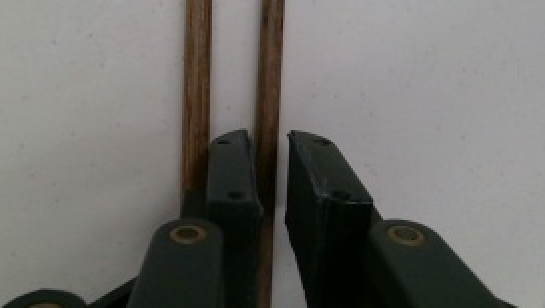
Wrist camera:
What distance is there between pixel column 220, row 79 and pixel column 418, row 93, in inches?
roughly 2.3in
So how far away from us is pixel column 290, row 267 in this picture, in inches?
roughly 4.4in
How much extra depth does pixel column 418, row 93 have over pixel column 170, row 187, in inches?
roughly 1.0in
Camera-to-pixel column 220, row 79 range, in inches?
roughly 4.2in
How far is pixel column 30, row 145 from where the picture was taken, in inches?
roughly 3.6in
